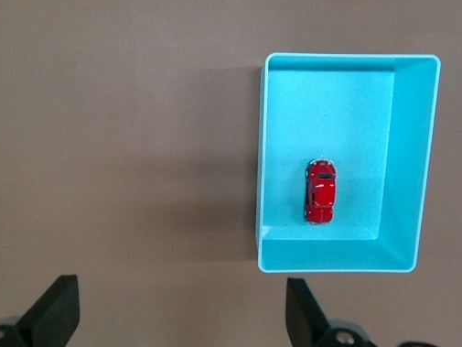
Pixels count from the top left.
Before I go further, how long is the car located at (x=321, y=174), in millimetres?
About 106 millimetres, I think.

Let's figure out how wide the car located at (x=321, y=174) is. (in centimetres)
Roughly 4.6 centimetres.

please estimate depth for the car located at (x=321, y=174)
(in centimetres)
57.2 centimetres or so.

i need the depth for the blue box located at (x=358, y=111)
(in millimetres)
About 592 millimetres from the camera.

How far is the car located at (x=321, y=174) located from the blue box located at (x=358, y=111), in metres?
About 0.127 metres, straight-line.

